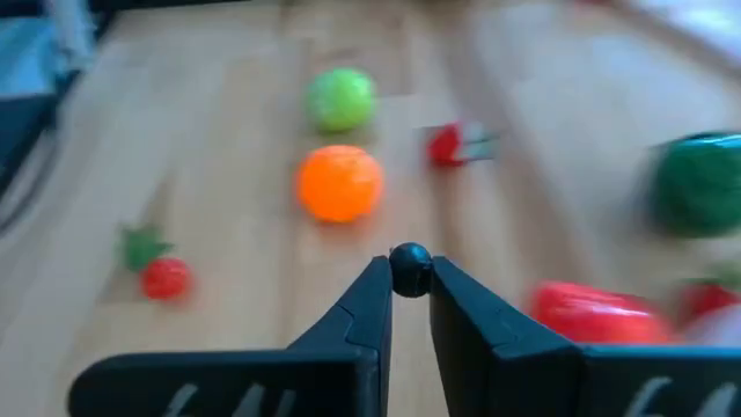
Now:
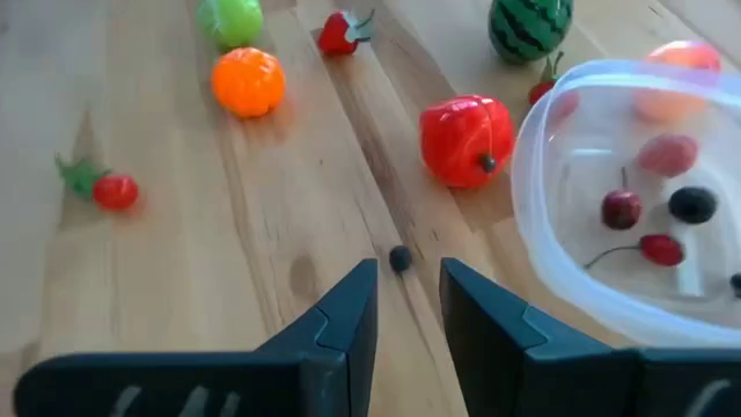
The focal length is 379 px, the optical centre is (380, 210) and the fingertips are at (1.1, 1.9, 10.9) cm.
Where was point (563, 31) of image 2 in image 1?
out of view
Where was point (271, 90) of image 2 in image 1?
[359, 199]
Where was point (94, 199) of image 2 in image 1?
[141, 281]
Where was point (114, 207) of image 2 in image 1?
[157, 295]
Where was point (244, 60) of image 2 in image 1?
[334, 160]
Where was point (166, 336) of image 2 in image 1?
out of view
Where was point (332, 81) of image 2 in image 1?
[433, 194]
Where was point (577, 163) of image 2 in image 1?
out of view
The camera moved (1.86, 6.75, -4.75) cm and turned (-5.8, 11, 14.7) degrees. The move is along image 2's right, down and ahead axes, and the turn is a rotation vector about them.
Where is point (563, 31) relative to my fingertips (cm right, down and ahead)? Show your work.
In image 1: out of view, so can't triangulate
Estimated depth: about 27.7 cm
Right of the camera: about 13.5 cm
Down from the camera: about -13.2 cm
From the fingertips = (right, down, depth) - fingertips = (13.5, -13.2, 27.7) - (1.1, 1.9, 10.9) = (12.4, -15.1, 16.8) cm
Between the fingers? no
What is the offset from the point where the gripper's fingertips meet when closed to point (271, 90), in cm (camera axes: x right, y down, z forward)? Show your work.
In image 1: (359, 199)
Lens distortion: small
With the camera's turn undone = (359, 199) rotated by (5.8, -11, -14.7) degrees = (277, 175)
Parallax in y = 175 - 90 = 85 px
Pixels from centre = 175 - 210 = -35 px
Depth = (focal length * move down - pixels from centre * move ahead) / parallax = (379 * 6.75 - (-35) * (-4.75)) / 85 = (2558.25 - 166.25) / 85 = 2392 / 85 = 28.1 cm
Right of the camera = (x - centre x) * depth / focal length = (271 - 380) * 28.1 / 379 = -8.1 cm
Down from the camera = (y - centre y) * depth / focal length = (90 - 210) * 28.1 / 379 = -8.9 cm
From the fingertips = (right, down, depth) - fingertips = (-8.1, -8.9, 28.1) - (1.1, 1.9, 10.9) = (-9.2, -10.8, 17.2) cm
Between the fingers? no
